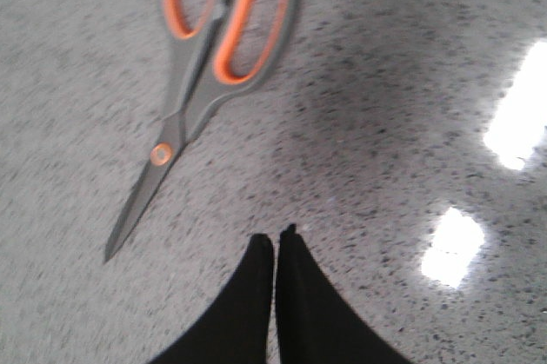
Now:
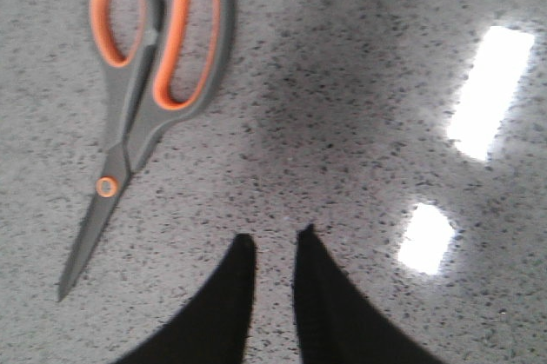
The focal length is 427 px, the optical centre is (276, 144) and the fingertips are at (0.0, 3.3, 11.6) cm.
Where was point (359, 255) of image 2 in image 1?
[402, 242]
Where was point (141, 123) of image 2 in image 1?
[200, 94]
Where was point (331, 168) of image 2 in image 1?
[381, 153]
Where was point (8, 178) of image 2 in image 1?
[67, 140]
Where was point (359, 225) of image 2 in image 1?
[405, 212]
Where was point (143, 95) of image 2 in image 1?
[205, 67]
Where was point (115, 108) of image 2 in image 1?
[176, 78]
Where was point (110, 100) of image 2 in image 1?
[172, 70]
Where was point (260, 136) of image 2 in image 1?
[312, 116]
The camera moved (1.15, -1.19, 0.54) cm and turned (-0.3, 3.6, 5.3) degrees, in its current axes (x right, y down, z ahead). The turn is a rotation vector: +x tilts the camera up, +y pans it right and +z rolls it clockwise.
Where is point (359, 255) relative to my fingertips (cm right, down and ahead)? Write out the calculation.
In image 1: (402, 242)
Lens distortion: small
With the camera's turn undone = (402, 242) rotated by (0.3, -3.6, -5.3) degrees = (381, 227)
Disparity in y = 227 − 255 = -28 px
Pixels from centre = 227 − 144 = 83 px
Depth = (focal length × move down − pixels from centre × move ahead) ÷ disparity = (427 × (-1.19) − 83 × 0.54) ÷ (-28) = (-508.13 − 44.82) ÷ (-28) = -552.95 ÷ (-28) = 19.7 cm
Right of the camera = (x − centre x) × depth ÷ focal length = (359 − 276) × 19.7 ÷ 427 = 3.8 cm
Down from the camera = (y − centre y) × depth ÷ focal length = (255 − 144) × 19.7 ÷ 427 = 5.1 cm
Offset = (right, down, depth) − fingertips = (3.8, 5.1, 19.7) − (0.0, 3.3, 11.6) = (3.8, 1.8, 8.1) cm
Between the fingers? no
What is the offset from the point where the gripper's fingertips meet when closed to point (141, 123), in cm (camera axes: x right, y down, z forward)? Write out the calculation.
In image 1: (200, 94)
Lens distortion: small
With the camera's turn undone = (200, 94) rotated by (0.3, -3.6, -5.3) degrees = (167, 100)
Disparity in x = 167 − 141 = 26 px
Pixels from centre = 167 − 276 = -109 px
Depth = (focal length × move right − pixels from centre × move ahead) ÷ disparity = (427 × 1.15 − (-109) × 0.54) ÷ 26 = (491.05 − (-58.86)) ÷ 26 = 549.91 ÷ 26 = 21.2 cm
Right of the camera = (x − centre x) × depth ÷ focal length = (141 − 276) × 21.2 ÷ 427 = -6.7 cm
Down from the camera = (y − centre y) × depth ÷ focal length = (123 − 144) × 21.2 ÷ 427 = -1.0 cm
Offset = (right, down, depth) − fingertips = (-6.7, -1.0, 21.2) − (0.0, 3.3, 11.6) = (-6.7, -4.3, 9.6) cm
Between the fingers? no
